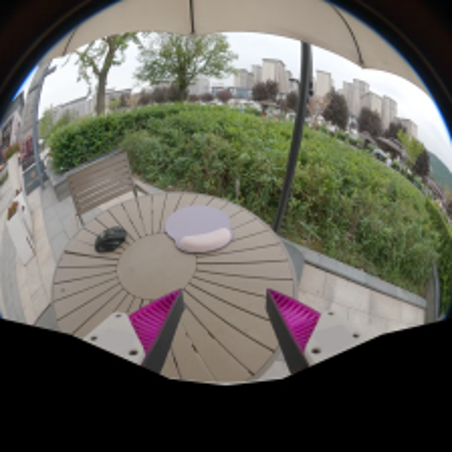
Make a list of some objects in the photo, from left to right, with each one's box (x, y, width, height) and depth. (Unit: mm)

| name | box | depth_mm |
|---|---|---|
| green tree | [109, 99, 12, 12] | 3465 |
| purple mouse pad | [165, 206, 65, 36] | 625 |

